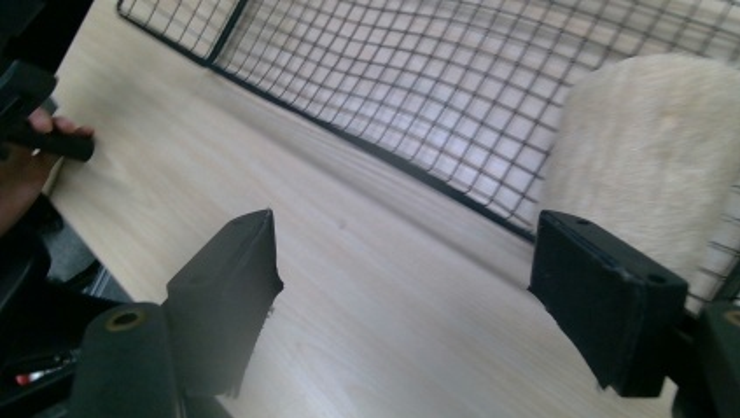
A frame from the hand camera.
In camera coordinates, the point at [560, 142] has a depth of 162 mm.
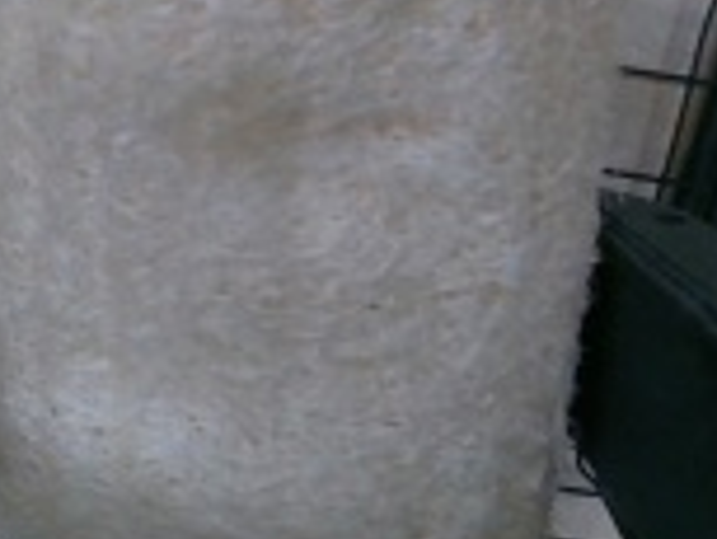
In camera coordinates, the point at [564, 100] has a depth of 73 mm.
